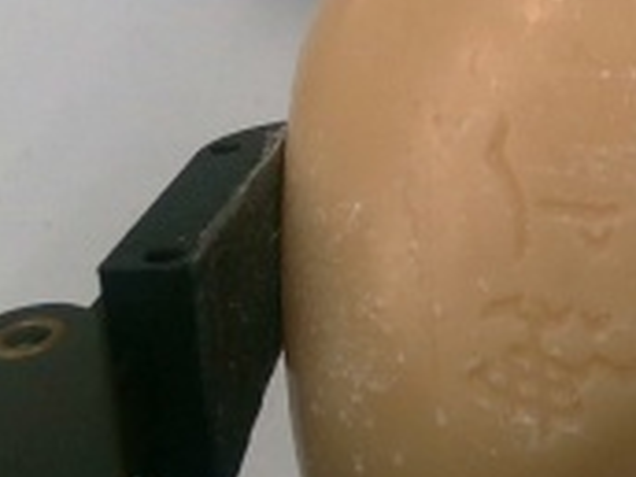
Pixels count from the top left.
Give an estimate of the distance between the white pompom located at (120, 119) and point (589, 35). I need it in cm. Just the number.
No white pompom in this image.
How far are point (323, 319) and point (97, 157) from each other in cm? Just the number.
16.1
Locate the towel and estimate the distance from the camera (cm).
Towel not found.
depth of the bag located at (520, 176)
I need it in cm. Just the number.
No bag in view.
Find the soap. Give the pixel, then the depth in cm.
(538, 260), 7.6 cm
